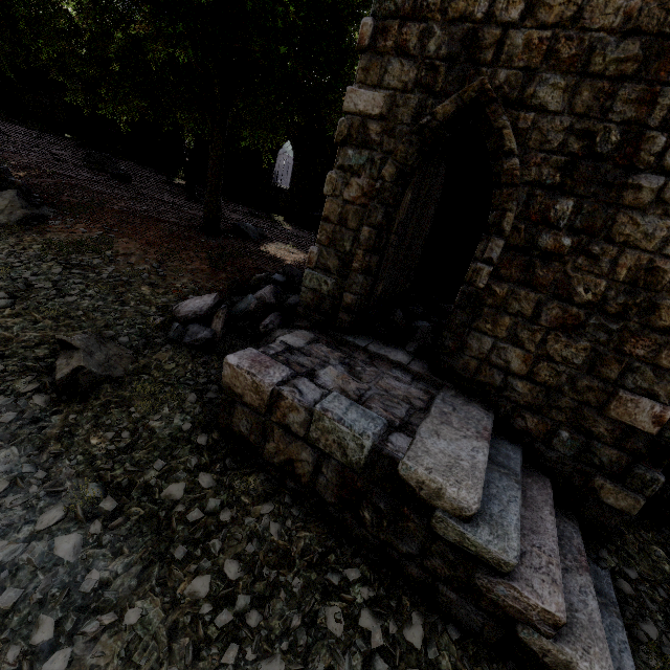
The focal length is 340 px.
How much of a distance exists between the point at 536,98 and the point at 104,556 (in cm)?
724

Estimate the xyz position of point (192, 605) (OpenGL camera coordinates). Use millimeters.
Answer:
(-1406, -2663, -3297)

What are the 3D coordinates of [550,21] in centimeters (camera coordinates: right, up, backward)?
(257, 375, -400)

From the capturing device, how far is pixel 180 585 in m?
3.40

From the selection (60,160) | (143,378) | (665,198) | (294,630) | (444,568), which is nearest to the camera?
(294,630)

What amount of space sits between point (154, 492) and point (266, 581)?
170 centimetres

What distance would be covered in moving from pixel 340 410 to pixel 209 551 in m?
2.10

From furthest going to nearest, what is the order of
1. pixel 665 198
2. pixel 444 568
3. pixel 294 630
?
pixel 665 198
pixel 444 568
pixel 294 630

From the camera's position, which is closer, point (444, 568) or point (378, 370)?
point (444, 568)

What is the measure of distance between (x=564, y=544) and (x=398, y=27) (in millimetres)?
7402

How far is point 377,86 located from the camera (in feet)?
16.6

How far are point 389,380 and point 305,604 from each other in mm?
2966

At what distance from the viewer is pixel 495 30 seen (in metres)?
4.26

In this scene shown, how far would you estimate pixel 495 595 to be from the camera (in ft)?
11.1

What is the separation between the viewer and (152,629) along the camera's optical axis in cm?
309

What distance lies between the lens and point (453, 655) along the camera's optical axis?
3.44 metres

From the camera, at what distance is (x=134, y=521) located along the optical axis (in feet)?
12.4

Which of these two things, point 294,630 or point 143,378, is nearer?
point 294,630

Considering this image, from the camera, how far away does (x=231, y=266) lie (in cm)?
884

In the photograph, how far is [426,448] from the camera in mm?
3834

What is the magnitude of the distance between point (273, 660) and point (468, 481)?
250cm

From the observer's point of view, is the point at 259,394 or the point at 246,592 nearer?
the point at 246,592

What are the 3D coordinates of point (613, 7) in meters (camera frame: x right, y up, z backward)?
(3.11, 3.65, -3.74)
